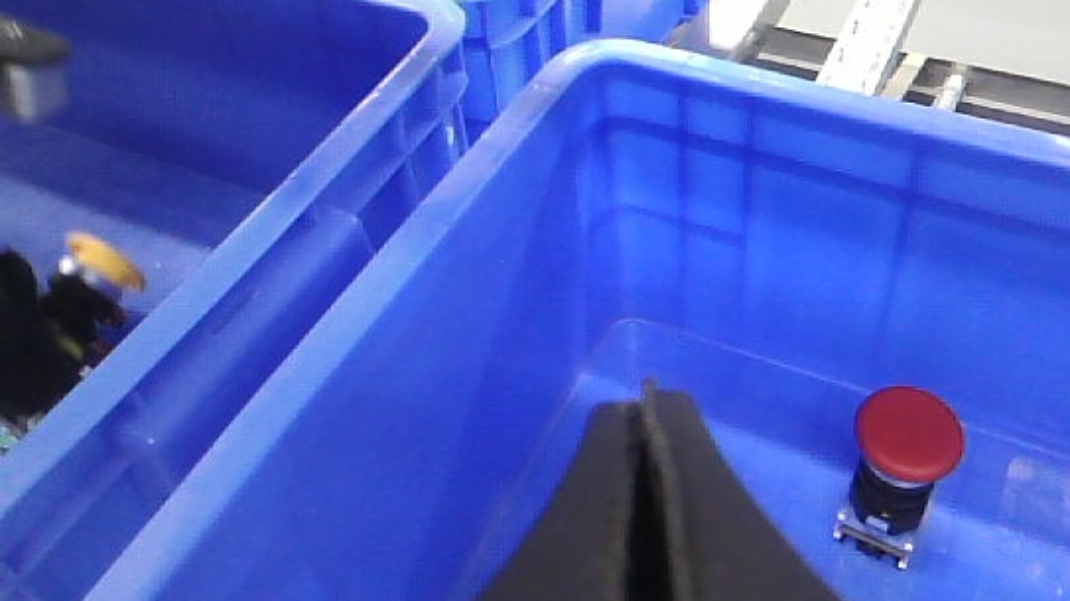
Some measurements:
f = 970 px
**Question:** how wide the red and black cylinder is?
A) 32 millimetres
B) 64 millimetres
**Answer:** A

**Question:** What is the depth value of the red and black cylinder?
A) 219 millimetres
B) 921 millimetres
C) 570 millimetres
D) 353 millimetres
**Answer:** D

